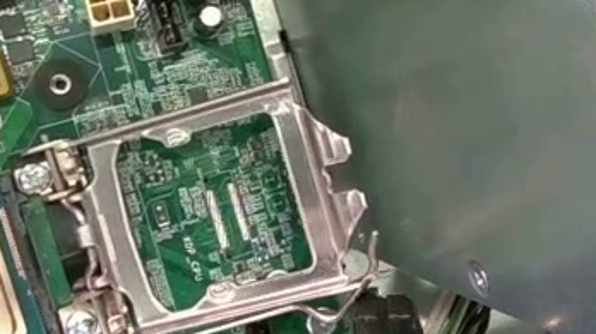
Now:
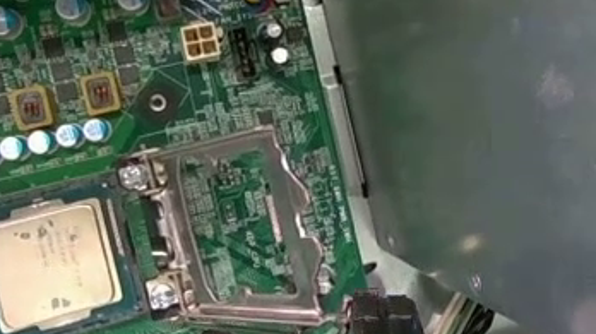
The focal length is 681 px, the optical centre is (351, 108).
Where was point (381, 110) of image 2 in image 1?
[340, 75]
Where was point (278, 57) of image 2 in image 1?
[209, 18]
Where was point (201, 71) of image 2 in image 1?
[114, 42]
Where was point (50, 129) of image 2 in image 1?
out of view
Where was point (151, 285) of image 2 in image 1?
[65, 313]
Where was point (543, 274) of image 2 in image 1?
[588, 263]
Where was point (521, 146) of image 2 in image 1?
[548, 84]
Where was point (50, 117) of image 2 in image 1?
out of view
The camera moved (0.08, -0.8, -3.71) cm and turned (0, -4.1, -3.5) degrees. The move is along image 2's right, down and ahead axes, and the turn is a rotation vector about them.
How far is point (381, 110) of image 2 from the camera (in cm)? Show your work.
Same point in image 1: (340, 75)
Lens distortion: small
Without the rotation = (340, 75) rotated by (0, 4.1, 3.5) degrees = (391, 76)
Parallax in y = 76 - 110 = -34 px
Pixels from centre = 76 - 108 = -32 px
Depth = (focal length * move down - pixels from centre * move ahead) / parallax = (681 * (-0.8) - (-32) * (-3.71)) / (-34) = (-544.8 - 118.72) / (-34) = -663.52 / (-34) = 19.5 cm
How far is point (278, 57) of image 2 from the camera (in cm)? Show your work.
Same point in image 1: (209, 18)
Lens distortion: small
Without the rotation = (209, 18) rotated by (0, 4.1, 3.5) degrees = (265, 12)
Parallax in y = 12 - 57 = -45 px
Pixels from centre = 12 - 108 = -96 px
Depth = (focal length * move down - pixels from centre * move ahead) / parallax = (681 * (-0.8) - (-96) * (-3.71)) / (-45) = (-544.8 - 356.16) / (-45) = -900.96 / (-45) = 20.0 cm
